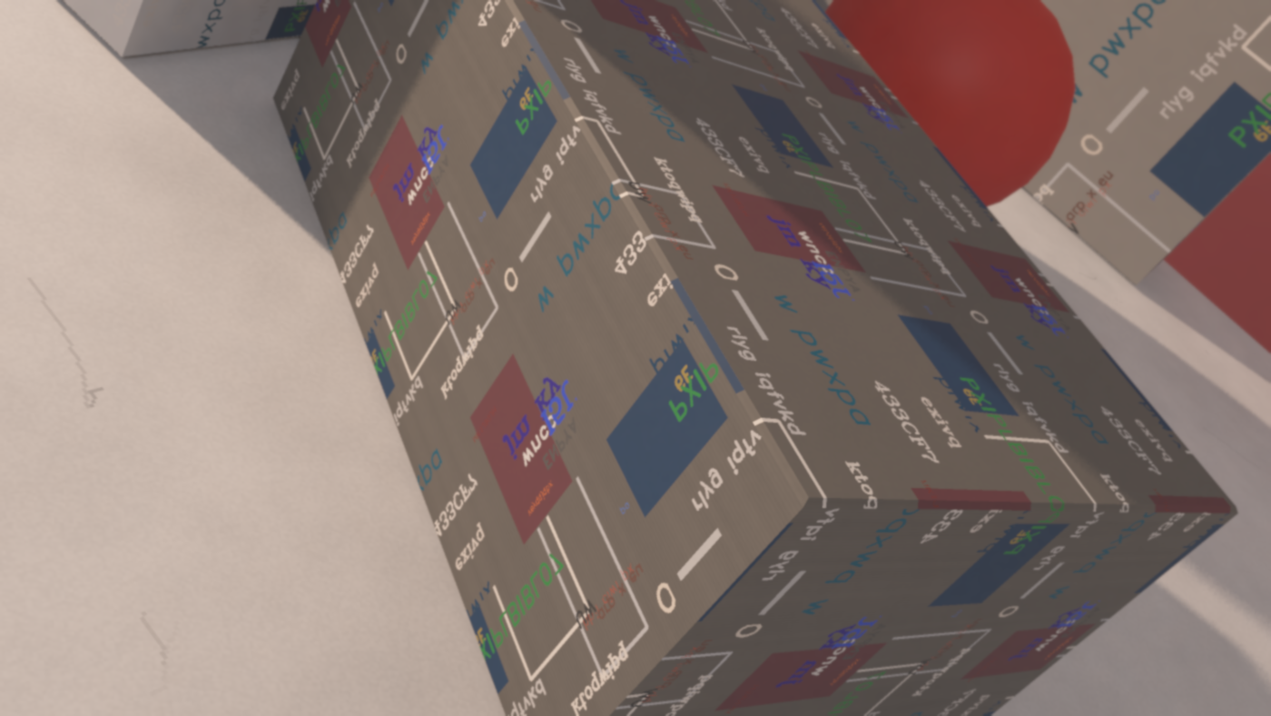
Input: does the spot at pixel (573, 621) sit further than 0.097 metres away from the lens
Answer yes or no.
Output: Yes.
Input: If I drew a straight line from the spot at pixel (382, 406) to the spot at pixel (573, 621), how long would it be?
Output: About 0.062 metres.
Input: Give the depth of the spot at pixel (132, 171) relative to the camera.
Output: About 0.224 metres.
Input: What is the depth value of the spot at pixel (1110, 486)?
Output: About 0.187 metres.
